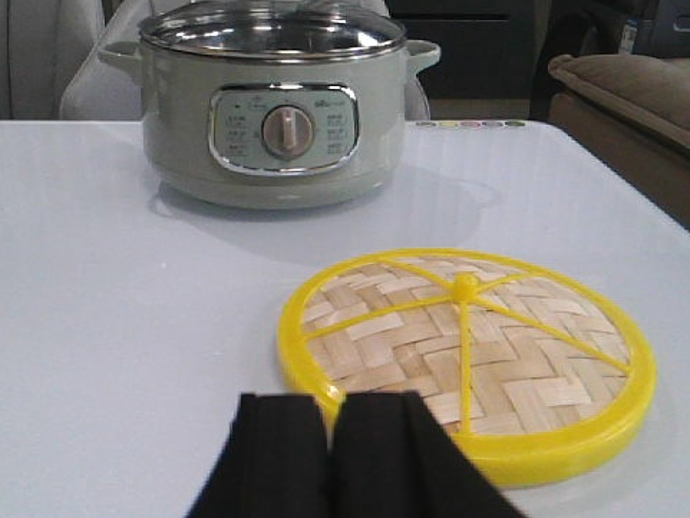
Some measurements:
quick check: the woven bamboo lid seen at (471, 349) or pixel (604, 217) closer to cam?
The woven bamboo lid seen at (471, 349).

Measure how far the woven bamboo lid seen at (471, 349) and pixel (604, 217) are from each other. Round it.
32cm.

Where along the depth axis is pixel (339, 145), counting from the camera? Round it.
57cm.

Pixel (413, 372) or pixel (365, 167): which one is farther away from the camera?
Pixel (365, 167).

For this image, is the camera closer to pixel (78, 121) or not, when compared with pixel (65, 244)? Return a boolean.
False

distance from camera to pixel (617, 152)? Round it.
145cm.

